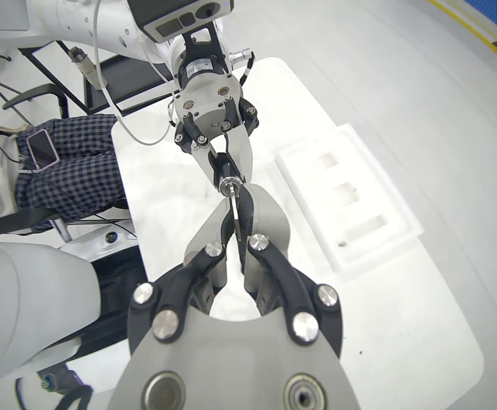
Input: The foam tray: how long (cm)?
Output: About 31.1 centimetres, I think.
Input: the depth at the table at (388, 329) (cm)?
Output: The depth is 35.7 centimetres.
